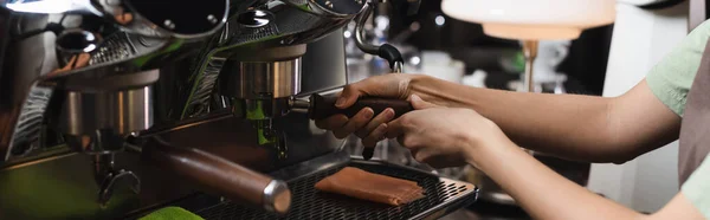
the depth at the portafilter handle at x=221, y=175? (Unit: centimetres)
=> 84.3 cm.
